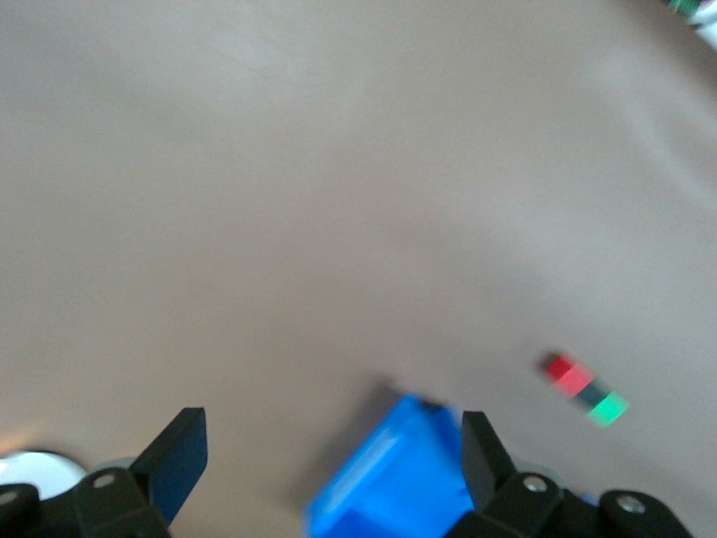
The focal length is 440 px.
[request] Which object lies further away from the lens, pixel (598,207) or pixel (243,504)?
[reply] Pixel (243,504).
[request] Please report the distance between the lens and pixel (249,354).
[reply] 586 mm.
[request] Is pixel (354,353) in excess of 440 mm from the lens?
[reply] Yes.
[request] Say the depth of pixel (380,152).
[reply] 509 mm.
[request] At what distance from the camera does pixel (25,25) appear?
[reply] 481 mm.
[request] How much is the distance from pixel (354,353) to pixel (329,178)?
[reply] 230 mm.
